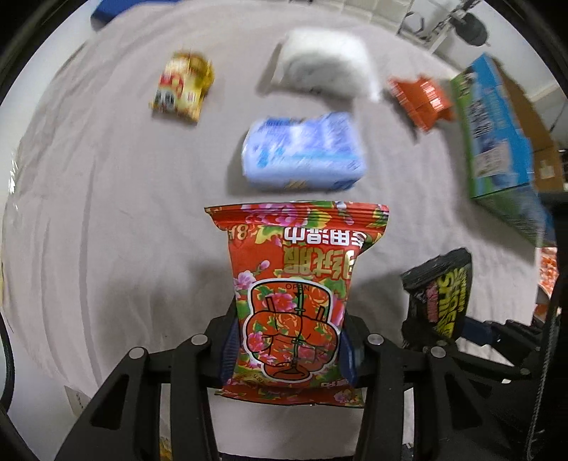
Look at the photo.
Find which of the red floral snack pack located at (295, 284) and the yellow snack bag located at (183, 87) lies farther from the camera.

the yellow snack bag

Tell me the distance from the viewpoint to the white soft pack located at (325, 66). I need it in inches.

~5.8 in

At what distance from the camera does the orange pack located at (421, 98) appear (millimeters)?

~165 mm

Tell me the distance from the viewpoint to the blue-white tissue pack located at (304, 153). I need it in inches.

~5.8 in

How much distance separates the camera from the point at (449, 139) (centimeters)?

~19.1 cm

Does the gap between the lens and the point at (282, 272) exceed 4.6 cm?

yep

